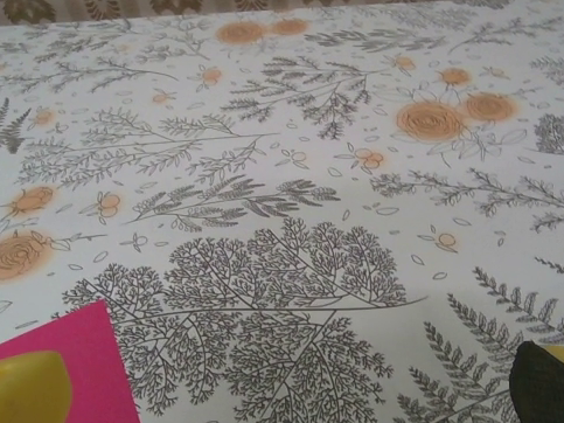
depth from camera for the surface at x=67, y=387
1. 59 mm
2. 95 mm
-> 2. 95 mm
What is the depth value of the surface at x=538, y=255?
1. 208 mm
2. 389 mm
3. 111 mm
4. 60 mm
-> 1. 208 mm
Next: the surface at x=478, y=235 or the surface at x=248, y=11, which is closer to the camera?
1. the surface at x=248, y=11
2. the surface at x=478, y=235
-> 2. the surface at x=478, y=235
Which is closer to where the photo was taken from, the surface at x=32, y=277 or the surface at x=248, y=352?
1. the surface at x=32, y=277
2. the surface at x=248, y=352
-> 2. the surface at x=248, y=352
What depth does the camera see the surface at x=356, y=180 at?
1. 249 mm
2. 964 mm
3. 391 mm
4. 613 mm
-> 1. 249 mm
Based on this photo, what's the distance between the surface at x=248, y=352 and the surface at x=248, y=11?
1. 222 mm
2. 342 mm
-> 2. 342 mm
